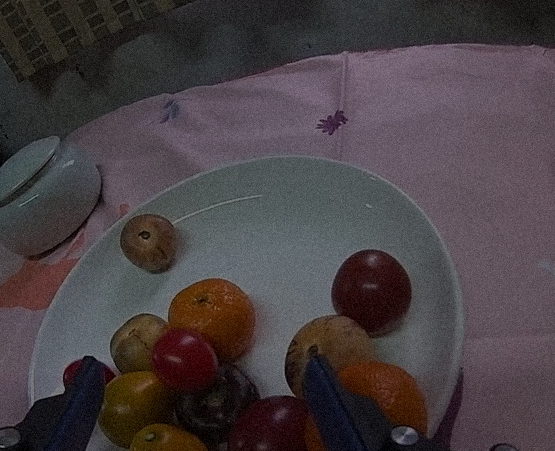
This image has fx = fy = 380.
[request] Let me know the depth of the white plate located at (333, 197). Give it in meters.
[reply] approx. 0.243 m
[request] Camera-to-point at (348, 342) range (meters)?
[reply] approx. 0.147 m
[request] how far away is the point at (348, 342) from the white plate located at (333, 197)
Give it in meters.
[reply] approx. 0.116 m
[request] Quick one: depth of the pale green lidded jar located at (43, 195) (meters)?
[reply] approx. 0.306 m
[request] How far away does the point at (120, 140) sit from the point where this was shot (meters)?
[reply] approx. 0.438 m
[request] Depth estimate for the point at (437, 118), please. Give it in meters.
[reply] approx. 0.293 m
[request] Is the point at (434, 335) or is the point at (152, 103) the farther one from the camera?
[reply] the point at (152, 103)
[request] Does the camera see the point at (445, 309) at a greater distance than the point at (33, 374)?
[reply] no
